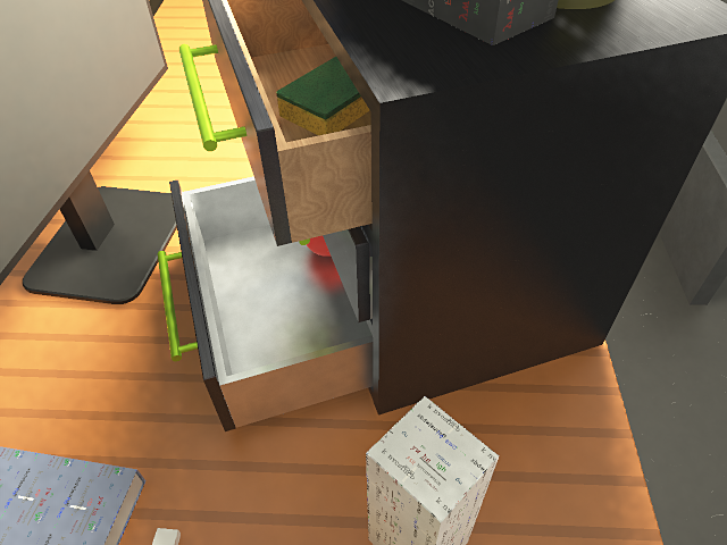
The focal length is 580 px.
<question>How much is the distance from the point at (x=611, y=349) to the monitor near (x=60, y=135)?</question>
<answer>1.565 metres</answer>
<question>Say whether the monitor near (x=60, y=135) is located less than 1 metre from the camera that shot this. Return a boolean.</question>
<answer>true</answer>
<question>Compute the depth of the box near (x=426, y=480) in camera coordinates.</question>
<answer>0.407 metres</answer>
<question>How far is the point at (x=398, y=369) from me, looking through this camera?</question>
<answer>0.598 metres</answer>
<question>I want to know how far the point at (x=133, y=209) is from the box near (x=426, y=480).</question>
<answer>0.664 metres</answer>
